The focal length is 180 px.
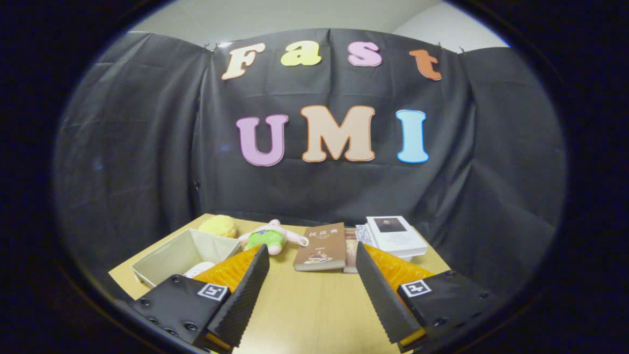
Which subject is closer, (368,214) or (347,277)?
(347,277)

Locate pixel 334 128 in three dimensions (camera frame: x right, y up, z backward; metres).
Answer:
(0.102, 0.283, -0.860)

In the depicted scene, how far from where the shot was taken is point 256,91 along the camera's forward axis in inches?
34.75

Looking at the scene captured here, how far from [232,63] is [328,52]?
66.0 centimetres

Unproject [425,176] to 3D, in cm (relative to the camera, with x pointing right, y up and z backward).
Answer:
(57.8, 0.8, -79.1)

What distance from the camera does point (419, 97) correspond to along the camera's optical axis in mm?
726

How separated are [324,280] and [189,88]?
1.398 meters

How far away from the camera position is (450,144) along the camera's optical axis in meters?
0.721

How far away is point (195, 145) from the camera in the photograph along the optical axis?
94.6cm

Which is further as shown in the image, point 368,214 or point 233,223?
point 368,214

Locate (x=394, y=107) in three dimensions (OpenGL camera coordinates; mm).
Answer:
(408, 414, -773)

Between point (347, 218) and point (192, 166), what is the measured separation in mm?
1044

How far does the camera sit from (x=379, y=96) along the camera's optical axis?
2.546ft

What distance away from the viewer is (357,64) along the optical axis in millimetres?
752

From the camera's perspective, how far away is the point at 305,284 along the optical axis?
43.8 cm

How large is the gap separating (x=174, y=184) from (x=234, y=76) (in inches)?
34.22

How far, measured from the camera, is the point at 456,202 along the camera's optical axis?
2.429ft

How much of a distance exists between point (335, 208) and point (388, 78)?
87.5cm

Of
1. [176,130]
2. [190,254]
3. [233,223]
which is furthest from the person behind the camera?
[176,130]

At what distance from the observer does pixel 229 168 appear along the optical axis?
0.984m

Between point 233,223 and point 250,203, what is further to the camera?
point 250,203

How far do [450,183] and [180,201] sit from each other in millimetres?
1604

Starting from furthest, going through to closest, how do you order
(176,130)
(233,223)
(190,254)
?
(176,130), (233,223), (190,254)
